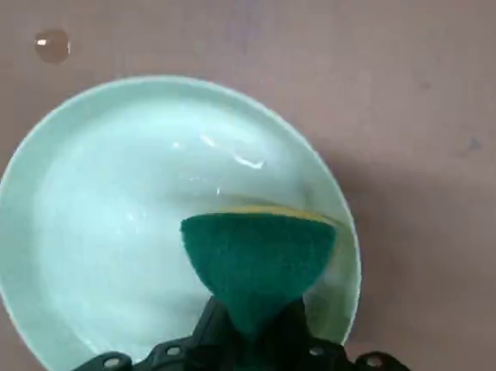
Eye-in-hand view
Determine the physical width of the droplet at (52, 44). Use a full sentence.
Measured across, the droplet at (52, 44) comes to 1.8 centimetres.
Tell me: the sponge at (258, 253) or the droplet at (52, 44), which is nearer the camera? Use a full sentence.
Of the two, the sponge at (258, 253) and the droplet at (52, 44), the one nearest the camera is the sponge.
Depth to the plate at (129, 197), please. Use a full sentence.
From where the picture was taken, the plate at (129, 197) is about 17.3 centimetres away.
